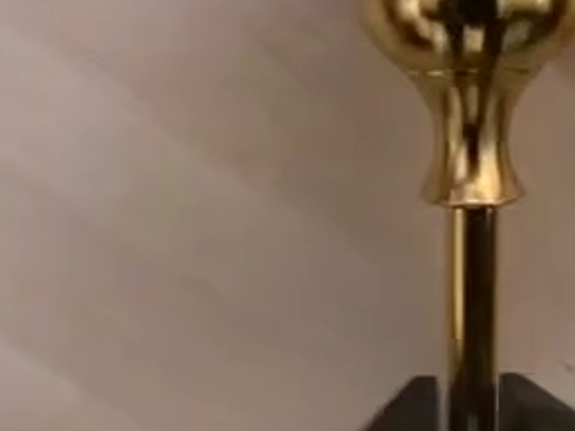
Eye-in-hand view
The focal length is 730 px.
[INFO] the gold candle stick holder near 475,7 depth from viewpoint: 3 inches.
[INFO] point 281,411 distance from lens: 4 inches.
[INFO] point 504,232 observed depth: 4 inches.
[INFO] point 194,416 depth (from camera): 5 inches.
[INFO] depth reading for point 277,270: 4 inches.
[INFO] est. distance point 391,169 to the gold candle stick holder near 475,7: 1 inch.
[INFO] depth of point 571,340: 4 inches.
